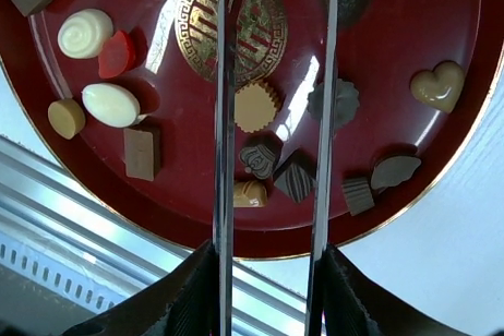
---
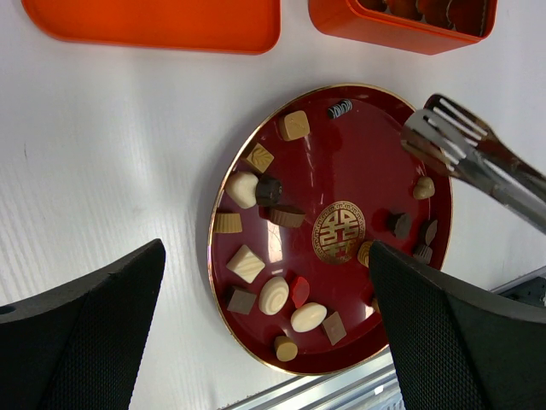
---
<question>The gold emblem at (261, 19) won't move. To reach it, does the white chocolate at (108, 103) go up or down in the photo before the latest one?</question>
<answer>Up</answer>
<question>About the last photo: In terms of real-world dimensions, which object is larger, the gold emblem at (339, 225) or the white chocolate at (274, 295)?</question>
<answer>The gold emblem</answer>
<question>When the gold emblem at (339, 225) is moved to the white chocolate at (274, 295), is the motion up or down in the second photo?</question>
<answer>Down</answer>
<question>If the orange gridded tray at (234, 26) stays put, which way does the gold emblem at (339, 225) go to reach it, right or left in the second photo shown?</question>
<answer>Left</answer>
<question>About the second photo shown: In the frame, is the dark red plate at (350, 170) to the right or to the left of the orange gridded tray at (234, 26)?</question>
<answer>Right</answer>
